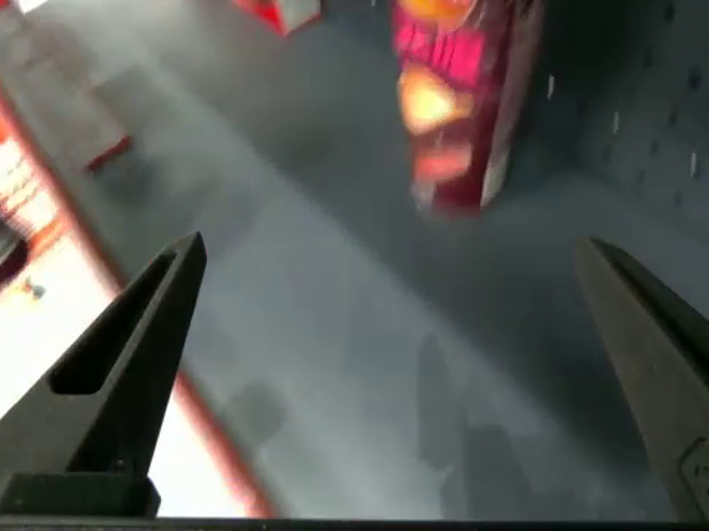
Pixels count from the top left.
the point at 502,105 depth value - 26 cm.
viewer distance to the point at 401,261 - 33 cm.
the point at 439,49 distance from viewpoint - 23 cm.
point-to-point distance the point at 582,403–the point at 502,105 - 18 cm.
camera depth of the point at 582,403 - 27 cm.
range to the point at 579,118 - 32 cm.
